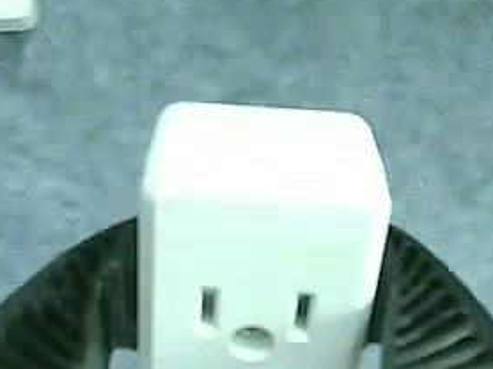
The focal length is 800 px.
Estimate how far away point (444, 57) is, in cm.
27.1
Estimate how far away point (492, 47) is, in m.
0.27
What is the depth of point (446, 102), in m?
0.27
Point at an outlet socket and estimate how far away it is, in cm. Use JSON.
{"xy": [261, 190], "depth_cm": 10.5}
